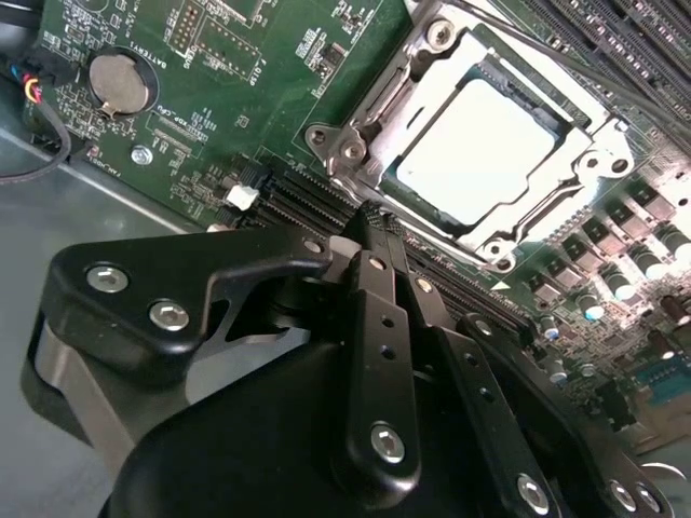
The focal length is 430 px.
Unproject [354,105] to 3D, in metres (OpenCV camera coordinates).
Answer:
(0.004, -0.053, 0.148)

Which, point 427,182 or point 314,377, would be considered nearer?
point 314,377

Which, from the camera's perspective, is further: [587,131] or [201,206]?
[201,206]

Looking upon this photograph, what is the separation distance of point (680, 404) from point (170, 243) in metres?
0.238

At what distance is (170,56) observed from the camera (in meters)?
0.143

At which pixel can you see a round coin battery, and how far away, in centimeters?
(118, 83), 14.4 centimeters

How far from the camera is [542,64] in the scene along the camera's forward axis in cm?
13.5

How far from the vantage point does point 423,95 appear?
0.452ft

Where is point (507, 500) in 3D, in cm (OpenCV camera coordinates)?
(2.4, 3.5, 6.1)

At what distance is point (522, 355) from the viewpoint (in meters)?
0.112

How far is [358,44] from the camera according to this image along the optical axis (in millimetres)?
137

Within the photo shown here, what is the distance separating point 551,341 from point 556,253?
5.3cm

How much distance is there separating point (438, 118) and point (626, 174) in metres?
0.075

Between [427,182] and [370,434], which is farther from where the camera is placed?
[427,182]

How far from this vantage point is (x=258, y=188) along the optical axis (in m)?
0.156

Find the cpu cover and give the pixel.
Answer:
[373, 107]

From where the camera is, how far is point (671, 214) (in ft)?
0.527

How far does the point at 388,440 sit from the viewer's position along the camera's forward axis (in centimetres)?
6.3

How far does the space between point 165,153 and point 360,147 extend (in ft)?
0.249
